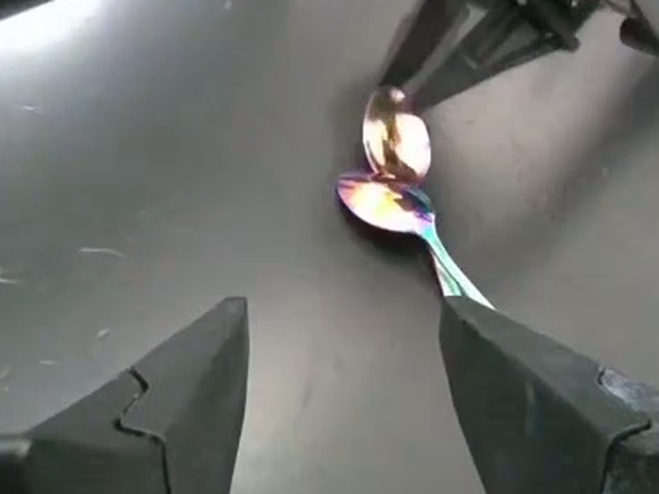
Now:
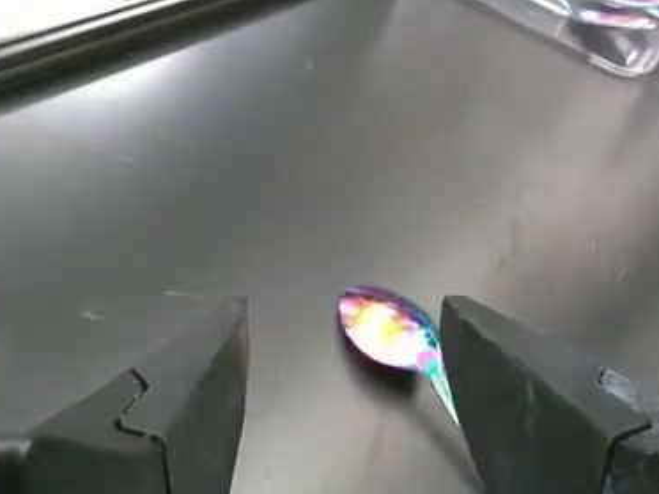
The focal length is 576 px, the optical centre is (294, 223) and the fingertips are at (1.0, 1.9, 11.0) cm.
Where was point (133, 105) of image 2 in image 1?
[33, 52]
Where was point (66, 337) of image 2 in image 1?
out of view
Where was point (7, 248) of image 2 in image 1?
out of view
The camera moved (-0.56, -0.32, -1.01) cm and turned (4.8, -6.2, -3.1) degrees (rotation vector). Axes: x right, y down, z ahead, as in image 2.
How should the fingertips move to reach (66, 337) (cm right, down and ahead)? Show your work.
Match in image 1: out of view, so can't triangulate
Estimated depth ≈ 22.7 cm
Right of the camera = (x - centre x) × depth / focal length = (66 - 294) × 22.7 / 576 = -9.0 cm
Down from the camera = (y - centre y) × depth / focal length = (337 - 223) × 22.7 / 576 = 4.5 cm
Offset = (right, down, depth) - fingertips = (-9.0, 4.5, 22.7) - (1.0, 1.9, 11.0) = (-10.0, 2.6, 11.7) cm
If I closed now, would that point be between the fingertips? no
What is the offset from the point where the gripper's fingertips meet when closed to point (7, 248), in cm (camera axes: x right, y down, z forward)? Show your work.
Match in image 1: out of view, so can't triangulate
Estimated depth ≈ 25.4 cm
Right of the camera = (x - centre x) × depth / focal length = (7 - 294) × 25.4 / 576 = -12.7 cm
Down from the camera = (y - centre y) × depth / focal length = (248 - 223) × 25.4 / 576 = 1.1 cm
Offset = (right, down, depth) - fingertips = (-12.7, 1.1, 25.4) - (1.0, 1.9, 11.0) = (-13.7, -0.8, 14.4) cm
If I closed now, would that point be between the fingertips? no
